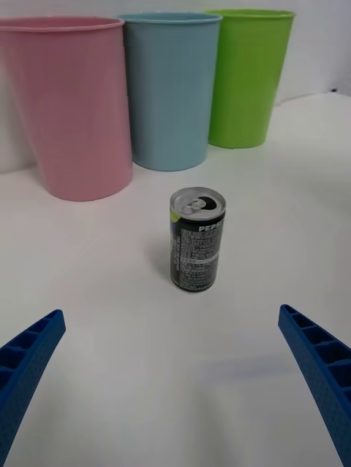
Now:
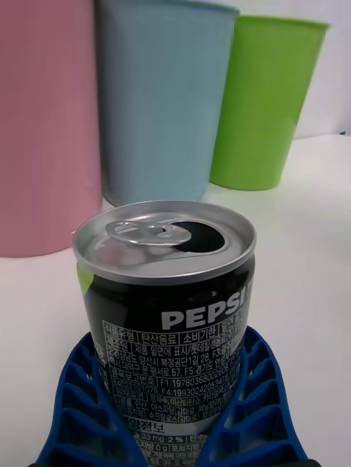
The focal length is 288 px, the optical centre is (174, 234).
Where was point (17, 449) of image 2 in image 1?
[113, 281]
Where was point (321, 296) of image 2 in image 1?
[278, 215]
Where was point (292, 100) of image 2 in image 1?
[269, 76]
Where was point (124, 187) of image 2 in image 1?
[147, 150]
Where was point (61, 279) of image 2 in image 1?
[114, 211]
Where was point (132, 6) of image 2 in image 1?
[149, 28]
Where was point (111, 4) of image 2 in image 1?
[135, 27]
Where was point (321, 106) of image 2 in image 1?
[308, 68]
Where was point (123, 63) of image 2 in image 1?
[144, 65]
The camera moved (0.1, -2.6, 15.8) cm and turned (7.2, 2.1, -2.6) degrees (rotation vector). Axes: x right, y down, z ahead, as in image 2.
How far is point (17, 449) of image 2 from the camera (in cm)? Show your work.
Same point in image 1: (113, 281)
Lens distortion: small
With the camera's turn undone = (113, 281) rotated by (-7.2, -2.1, 2.6) degrees = (97, 317)
Parallax in y = 317 - 449 = -132 px
Pixels from centre = 317 - 234 = 83 px
Depth = (focal length * move down - pixels from centre * move ahead) / parallax = (288 * (-2.6) - 83 * 15.8) / (-132) = (-748.8 - 1311.4) / (-132) = -2060.2 / (-132) = 15.6 cm
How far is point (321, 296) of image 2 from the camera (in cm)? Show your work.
Same point in image 1: (278, 215)
Lens distortion: small
With the camera's turn undone = (278, 215) rotated by (-7.2, -2.1, 2.6) degrees = (266, 256)
Parallax in x = 266 - 321 = -55 px
Pixels from centre = 266 - 174 = 92 px
Depth = (focal length * move right - pixels from centre * move ahead) / parallax = (288 * 0.1 - 92 * 15.8) / (-55) = (28.8 - 1453.6) / (-55) = -1424.8 / (-55) = 25.9 cm
